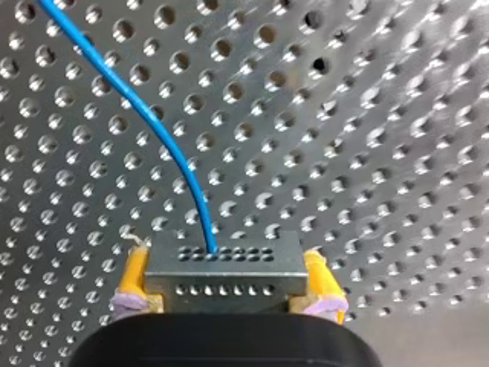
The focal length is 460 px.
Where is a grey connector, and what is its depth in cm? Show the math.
Location: (223, 265)
Edge pixels: (145, 271), (306, 271)
Span in the image = 306 - 145 = 161 px
Physical span ≈ 4.0 cm
Distance = focal length * physical span / span in the image = 460 * 4.0 / 161 = 11.4 cm
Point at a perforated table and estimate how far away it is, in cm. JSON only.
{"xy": [391, 153], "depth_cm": 22.1}
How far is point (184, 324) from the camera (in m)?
0.082
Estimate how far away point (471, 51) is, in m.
0.196
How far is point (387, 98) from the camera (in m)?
0.208
